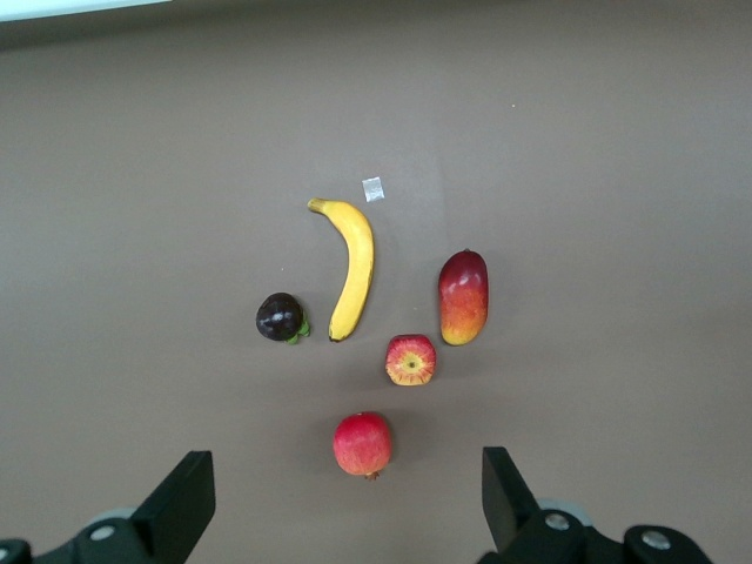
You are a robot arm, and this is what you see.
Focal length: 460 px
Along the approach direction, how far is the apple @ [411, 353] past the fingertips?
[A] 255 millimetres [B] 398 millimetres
B
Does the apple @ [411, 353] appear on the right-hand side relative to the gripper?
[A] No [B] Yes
B
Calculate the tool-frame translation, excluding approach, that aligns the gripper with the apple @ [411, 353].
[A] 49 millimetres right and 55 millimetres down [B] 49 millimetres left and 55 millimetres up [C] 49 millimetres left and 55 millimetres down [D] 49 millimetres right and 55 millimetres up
A
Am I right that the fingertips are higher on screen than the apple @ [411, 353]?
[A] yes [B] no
B
